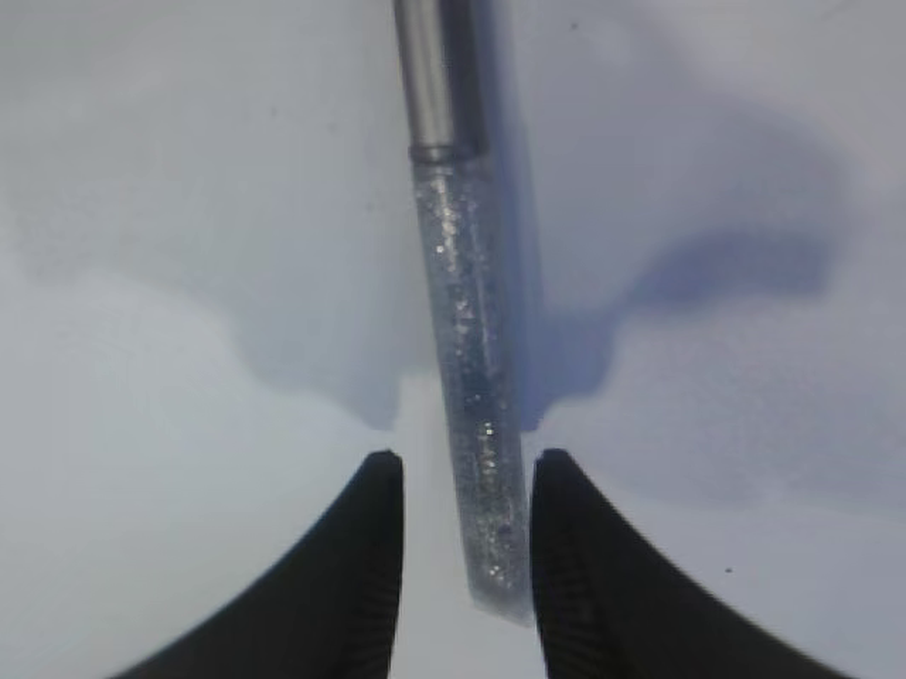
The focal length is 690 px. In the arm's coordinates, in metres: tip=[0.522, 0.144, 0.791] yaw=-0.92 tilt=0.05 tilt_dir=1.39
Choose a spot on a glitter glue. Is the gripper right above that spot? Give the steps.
Glitter glue: at (474, 426)
Where the gripper would land: (468, 457)
Error right in the image ~ 0.001 m
Error up in the image ~ 0.007 m
Image right, in the arm's axes = (cos(yaw), sin(yaw)) = (cos(-0.92), sin(-0.92)) = (0.606, -0.796)
Image up, in the arm's axes = (-sin(yaw), cos(yaw)) = (0.796, 0.606)
Move = error right * image right + error up * image up = 0.001 * (0.606, -0.796) + 0.007 * (0.796, 0.606) = (0.006, 0.003) m
New position = tip + move = (0.522, 0.144) + (0.006, 0.003) = (0.528, 0.147) m
Length of the move = sqrt(0.006**2 + 0.003**2) = 0.007 m
Lined up (within 0.02 m)? 0.007 < 0.02, so yes
